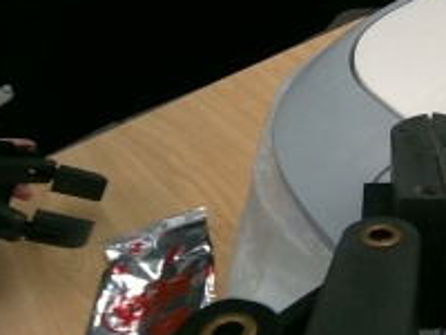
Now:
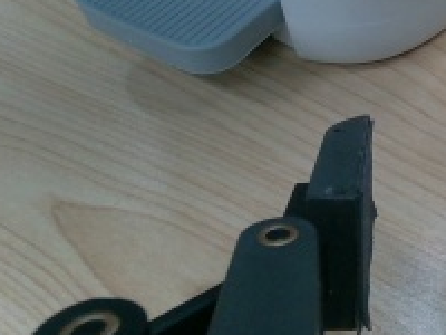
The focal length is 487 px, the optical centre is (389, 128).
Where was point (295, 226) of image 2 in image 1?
on the gripper
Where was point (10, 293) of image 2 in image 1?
out of view
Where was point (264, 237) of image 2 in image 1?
on the gripper
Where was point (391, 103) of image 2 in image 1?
out of view
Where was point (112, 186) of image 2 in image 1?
out of view
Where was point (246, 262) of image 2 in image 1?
on the gripper
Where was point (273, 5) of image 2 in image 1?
out of view
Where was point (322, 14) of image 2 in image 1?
out of view
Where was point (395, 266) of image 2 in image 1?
out of view
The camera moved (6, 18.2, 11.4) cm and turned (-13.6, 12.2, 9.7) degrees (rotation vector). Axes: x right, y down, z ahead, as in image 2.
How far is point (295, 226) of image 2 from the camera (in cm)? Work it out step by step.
Same point in image 1: it moves with the camera, so can't triangulate
Estimated depth ≈ 7.0 cm
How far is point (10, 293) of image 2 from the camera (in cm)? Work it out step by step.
Same point in image 1: out of view, so can't triangulate
Estimated depth ≈ 13.1 cm
